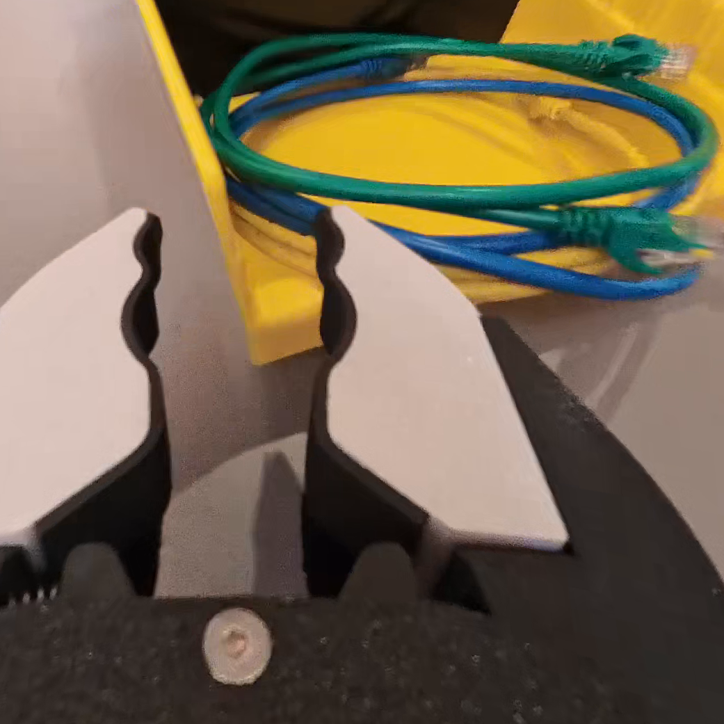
[request] Determine whether point x=684, y=410 is positioned farther from the camera than point x=520, y=576. Yes or no?
[reply] Yes
[request] What is the depth value of point x=438, y=527?
[reply] 2.8 inches
[request] Compare the depth of point x=115, y=137 and point x=28, y=308. Which is farther?
[reply] Point x=115, y=137
[request] Distance from point x=684, y=410 to point x=520, y=576?
[reply] 7.3 inches
[request] I want to know how far point x=499, y=341 is from the camera.
[reply] 3.7 inches
